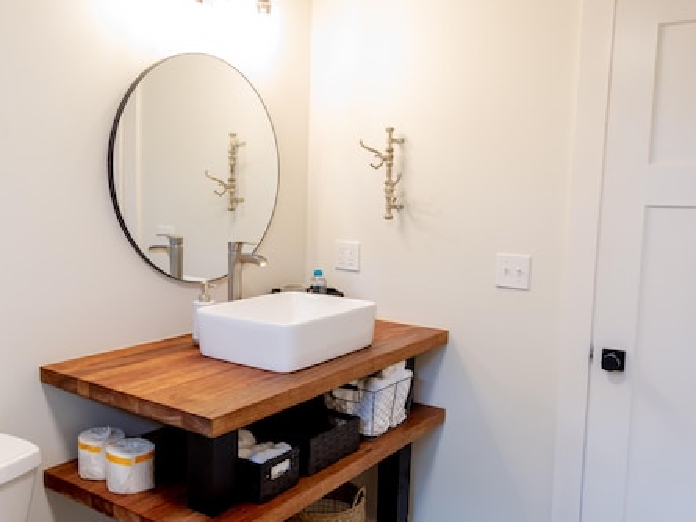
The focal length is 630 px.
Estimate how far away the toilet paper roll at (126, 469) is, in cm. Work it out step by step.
Endpoints: (130, 437), (130, 495)
Physical size: about 14.7 cm
Size in pixels = 495 - 437 = 58 px
Distance = focal length * physical size / size in pixels = 630 * 14.7 / 58 = 159.7 cm
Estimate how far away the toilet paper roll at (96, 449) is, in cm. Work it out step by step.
Endpoints: (101, 426), (101, 481)
Physical size: about 14.5 cm
Size in pixels = 481 - 426 = 55 px
Distance = focal length * physical size / size in pixels = 630 * 14.5 / 55 = 166.1 cm
